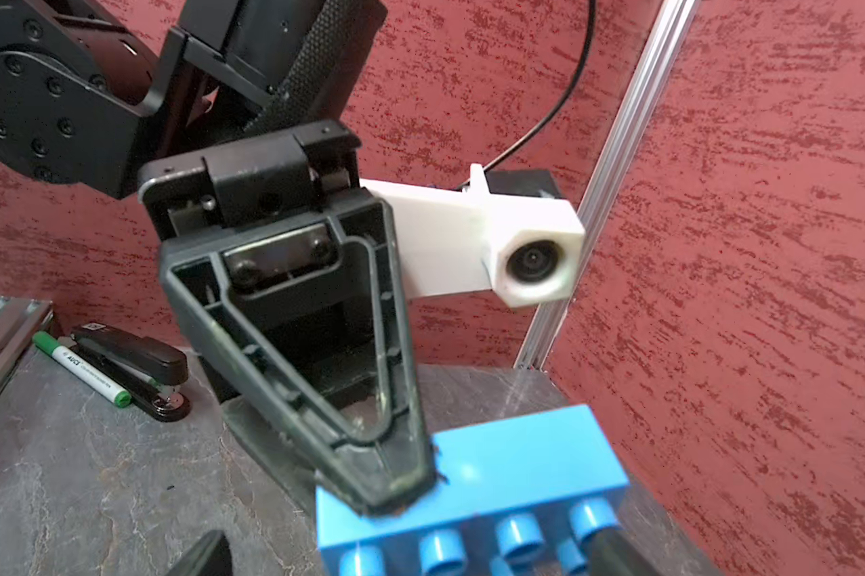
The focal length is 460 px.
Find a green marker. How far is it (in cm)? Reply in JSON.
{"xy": [46, 342], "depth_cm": 48.2}
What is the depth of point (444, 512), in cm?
9.0
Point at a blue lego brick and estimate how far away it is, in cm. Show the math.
Position in the image: (534, 480)
Endpoints: (321, 554), (625, 474)
Size in pixels = sqrt((625 - 321)^2 + (554 - 474)^2) = 314 px
Physical size ≈ 6.3 cm
Depth = focal length * physical size / size in pixels = 460 * 6.3 / 314 = 9.2 cm
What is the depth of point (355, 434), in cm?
9.6
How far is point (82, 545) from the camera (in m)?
0.334
